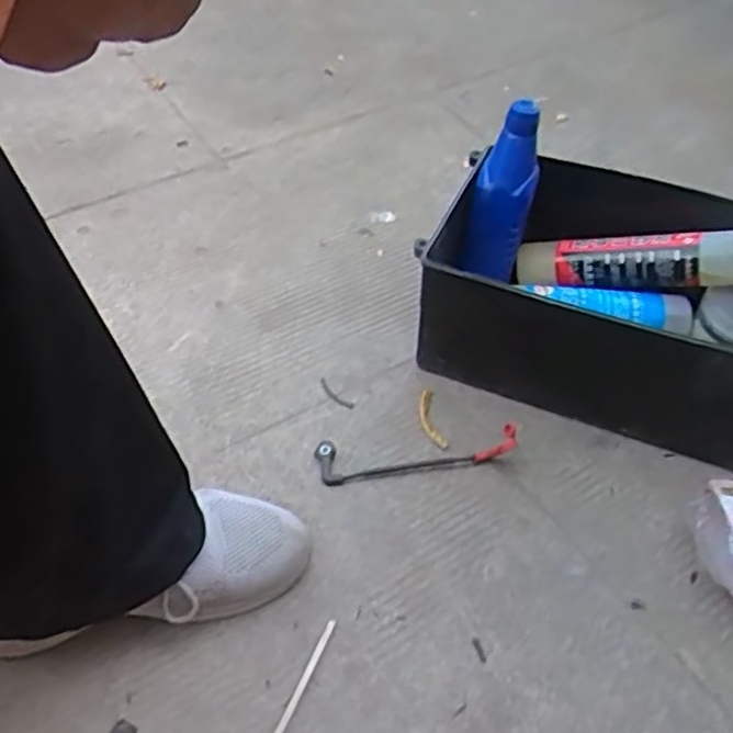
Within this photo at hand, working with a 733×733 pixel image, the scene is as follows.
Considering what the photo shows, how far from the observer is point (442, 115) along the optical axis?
97.9 cm

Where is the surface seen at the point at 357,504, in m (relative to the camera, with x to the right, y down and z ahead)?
(-0.008, 0.114, 0.605)

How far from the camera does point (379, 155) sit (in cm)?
93.3

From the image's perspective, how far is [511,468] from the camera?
63.4 centimetres

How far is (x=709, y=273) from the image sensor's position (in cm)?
69.3

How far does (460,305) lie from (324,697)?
1.068 feet

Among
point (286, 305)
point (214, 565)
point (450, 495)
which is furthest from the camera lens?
point (286, 305)

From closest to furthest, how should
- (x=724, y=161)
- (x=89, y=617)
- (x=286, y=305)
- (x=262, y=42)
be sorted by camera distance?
(x=89, y=617) → (x=286, y=305) → (x=724, y=161) → (x=262, y=42)

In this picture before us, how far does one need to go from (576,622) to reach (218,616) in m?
0.265

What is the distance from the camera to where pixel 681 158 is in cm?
101.8

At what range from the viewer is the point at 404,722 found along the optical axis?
0.493m

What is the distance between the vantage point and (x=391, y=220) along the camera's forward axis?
0.847 m

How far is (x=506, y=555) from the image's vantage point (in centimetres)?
57.9

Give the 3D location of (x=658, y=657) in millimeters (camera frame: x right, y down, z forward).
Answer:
(213, 212, 531)

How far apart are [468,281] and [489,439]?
0.145 m

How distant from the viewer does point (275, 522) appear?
549mm

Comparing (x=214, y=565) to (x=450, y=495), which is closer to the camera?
(x=214, y=565)

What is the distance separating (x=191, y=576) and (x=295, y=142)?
0.635 m

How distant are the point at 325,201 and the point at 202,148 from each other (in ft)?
0.614

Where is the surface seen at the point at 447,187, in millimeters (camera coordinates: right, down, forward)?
(98, -218, 886)

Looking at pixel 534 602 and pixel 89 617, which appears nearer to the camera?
pixel 89 617

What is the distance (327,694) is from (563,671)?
0.551 ft
